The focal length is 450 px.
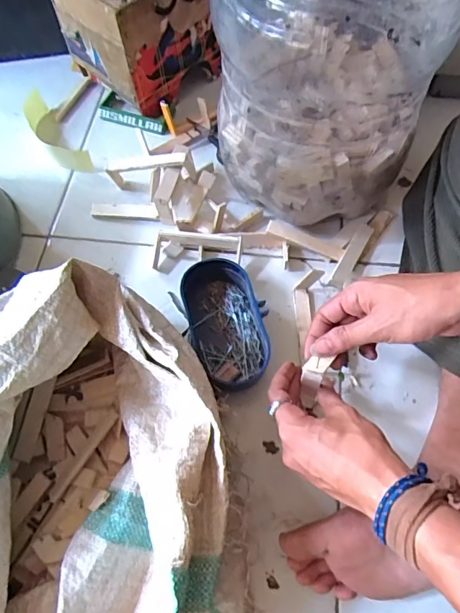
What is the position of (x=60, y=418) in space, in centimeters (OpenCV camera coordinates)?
(-18.1, 12.0, 48.4)

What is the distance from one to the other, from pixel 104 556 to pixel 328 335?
265 millimetres

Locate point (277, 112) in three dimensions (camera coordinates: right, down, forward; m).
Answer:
(0.048, -0.194, 0.452)

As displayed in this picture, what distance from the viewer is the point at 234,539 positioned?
425mm

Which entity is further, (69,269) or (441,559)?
(69,269)

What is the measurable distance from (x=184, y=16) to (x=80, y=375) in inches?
20.58

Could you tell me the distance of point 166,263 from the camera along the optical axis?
592 millimetres

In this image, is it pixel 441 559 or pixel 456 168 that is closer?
pixel 441 559

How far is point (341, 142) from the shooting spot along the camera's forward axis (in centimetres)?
47.9

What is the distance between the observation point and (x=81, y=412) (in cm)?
49.3

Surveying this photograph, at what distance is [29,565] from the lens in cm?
42.4

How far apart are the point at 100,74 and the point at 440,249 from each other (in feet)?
1.780

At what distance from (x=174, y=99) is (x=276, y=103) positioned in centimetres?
32.1

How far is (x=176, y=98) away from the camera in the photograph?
2.324 ft

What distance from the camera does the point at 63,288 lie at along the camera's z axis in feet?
1.250

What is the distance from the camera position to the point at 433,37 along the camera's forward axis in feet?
1.624

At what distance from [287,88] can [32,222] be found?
0.404 m

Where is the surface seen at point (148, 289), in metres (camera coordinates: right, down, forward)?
(-0.104, -0.022, 0.576)

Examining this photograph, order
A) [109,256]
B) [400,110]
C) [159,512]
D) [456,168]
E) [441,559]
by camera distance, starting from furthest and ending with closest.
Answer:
[109,256] > [456,168] > [400,110] > [159,512] > [441,559]

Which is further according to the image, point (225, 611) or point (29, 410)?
point (29, 410)

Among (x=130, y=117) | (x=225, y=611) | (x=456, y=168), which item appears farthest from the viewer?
(x=130, y=117)

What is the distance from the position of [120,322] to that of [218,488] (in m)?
0.167

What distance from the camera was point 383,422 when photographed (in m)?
0.495
